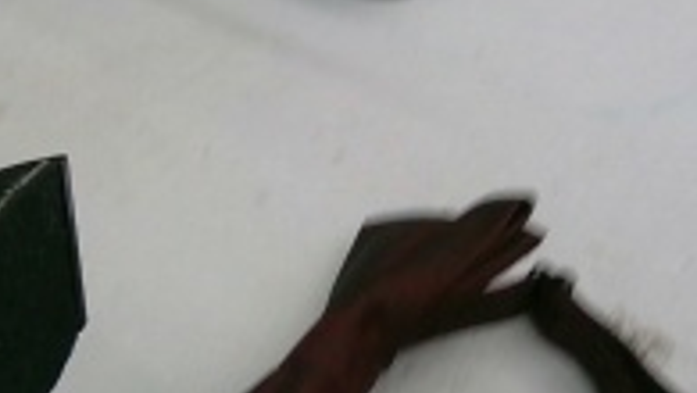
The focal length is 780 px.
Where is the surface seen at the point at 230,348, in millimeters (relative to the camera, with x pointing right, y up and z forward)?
(-30, -38, 198)

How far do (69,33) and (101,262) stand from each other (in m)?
0.14

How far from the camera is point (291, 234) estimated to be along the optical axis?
0.23 meters

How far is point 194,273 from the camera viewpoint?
0.715ft

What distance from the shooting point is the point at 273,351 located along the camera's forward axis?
19.8 cm

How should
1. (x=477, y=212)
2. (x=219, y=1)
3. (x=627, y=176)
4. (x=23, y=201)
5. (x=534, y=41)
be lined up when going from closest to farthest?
1. (x=23, y=201)
2. (x=477, y=212)
3. (x=627, y=176)
4. (x=534, y=41)
5. (x=219, y=1)

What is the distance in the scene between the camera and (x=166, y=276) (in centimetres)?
21.7

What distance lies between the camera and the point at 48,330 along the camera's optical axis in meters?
0.09

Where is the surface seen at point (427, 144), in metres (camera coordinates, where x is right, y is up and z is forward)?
(0.026, 0.018, 0.265)

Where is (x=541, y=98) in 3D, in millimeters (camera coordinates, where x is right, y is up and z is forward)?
(70, 36, 287)

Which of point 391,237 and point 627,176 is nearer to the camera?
point 391,237

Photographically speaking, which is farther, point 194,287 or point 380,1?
point 380,1

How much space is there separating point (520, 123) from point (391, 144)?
48 mm

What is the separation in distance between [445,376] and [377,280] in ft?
0.11

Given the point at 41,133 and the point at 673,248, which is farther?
the point at 41,133

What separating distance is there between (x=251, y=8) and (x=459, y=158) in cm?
13.2

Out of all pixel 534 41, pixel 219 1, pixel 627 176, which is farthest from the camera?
pixel 219 1

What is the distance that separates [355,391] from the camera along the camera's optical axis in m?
0.17

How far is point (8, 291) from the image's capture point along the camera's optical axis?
0.260 ft

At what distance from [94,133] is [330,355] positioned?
5.65 inches

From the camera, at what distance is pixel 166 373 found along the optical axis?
192mm

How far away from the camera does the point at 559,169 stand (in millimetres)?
256

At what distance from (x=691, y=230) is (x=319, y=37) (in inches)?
6.32
